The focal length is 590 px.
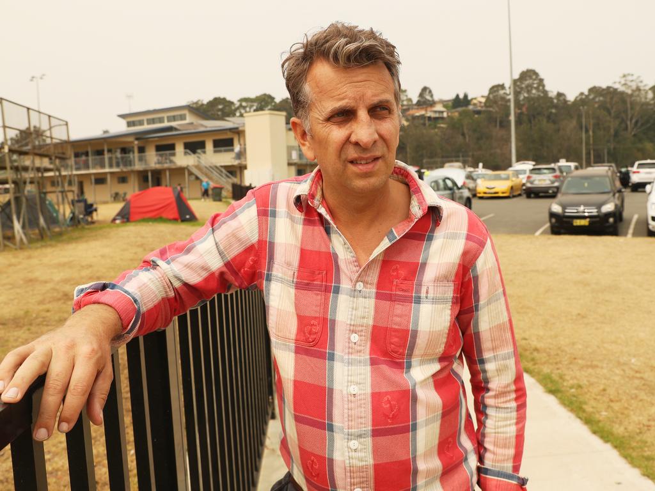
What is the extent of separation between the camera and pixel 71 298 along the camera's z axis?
9.18 metres

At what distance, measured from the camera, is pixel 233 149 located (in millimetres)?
45531

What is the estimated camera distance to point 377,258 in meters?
1.60

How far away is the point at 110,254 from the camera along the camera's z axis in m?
14.0

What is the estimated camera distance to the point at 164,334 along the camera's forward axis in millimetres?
1666

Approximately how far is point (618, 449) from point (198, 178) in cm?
4363

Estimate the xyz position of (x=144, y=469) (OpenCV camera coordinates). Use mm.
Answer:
(-475, 581, 1520)

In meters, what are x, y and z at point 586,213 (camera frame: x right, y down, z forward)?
(6.40, -0.80, 14.50)

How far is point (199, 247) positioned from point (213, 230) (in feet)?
0.23

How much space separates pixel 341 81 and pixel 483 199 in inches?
1142

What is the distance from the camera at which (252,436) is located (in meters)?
3.26

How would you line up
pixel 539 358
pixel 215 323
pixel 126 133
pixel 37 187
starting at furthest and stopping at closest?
pixel 126 133 > pixel 37 187 > pixel 539 358 > pixel 215 323

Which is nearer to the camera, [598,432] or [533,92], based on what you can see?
[598,432]

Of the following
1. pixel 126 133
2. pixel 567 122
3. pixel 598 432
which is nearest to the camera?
pixel 598 432

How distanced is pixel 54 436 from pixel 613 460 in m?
3.97

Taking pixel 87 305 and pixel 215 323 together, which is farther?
pixel 215 323

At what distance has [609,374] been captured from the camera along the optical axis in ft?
16.8

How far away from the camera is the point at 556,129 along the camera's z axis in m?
74.0

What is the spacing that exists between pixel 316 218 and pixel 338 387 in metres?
0.48

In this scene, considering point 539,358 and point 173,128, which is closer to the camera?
point 539,358

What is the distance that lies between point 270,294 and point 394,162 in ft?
1.75

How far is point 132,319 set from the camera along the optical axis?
1.47m

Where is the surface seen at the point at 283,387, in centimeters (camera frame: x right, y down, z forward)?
(-13, 42, 172)
